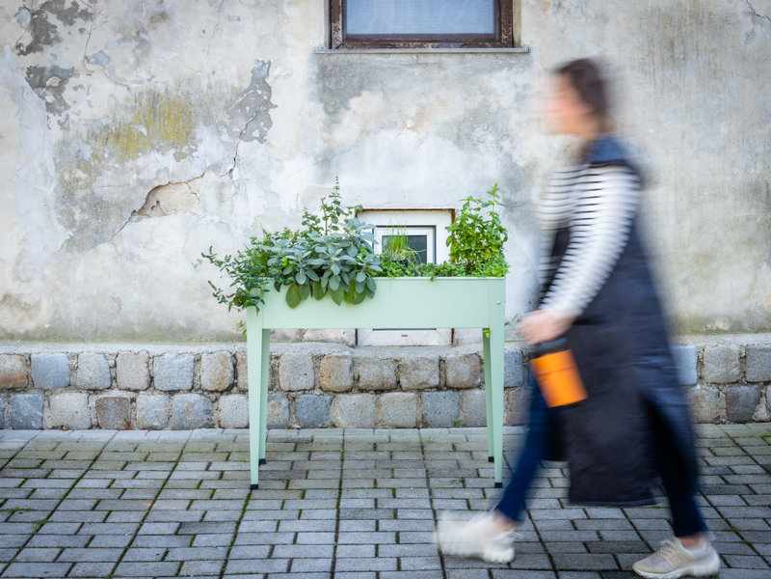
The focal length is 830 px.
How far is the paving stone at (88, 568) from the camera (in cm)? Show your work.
Endpoints: (70, 570), (112, 570)
Real span ~ 16.9 cm
Span in pixels = 112 - 70 = 42 px
Distance from the camera = focal length * real span / span in pixels = 830 * 16.9 / 42 = 334.0 cm
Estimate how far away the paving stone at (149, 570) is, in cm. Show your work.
Endpoints: (113, 570), (178, 569)
Real span ~ 25.8 cm
Span in pixels = sqrt((178 - 113)**2 + (570 - 569)**2) = 65 px
Distance from the camera = focal length * real span / span in pixels = 830 * 25.8 / 65 = 329.4 cm
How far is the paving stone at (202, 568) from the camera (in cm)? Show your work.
Endpoints: (180, 568), (221, 568)
Real span ~ 16.0 cm
Span in pixels = 221 - 180 = 41 px
Distance from the camera = focal length * real span / span in pixels = 830 * 16.0 / 41 = 323.9 cm
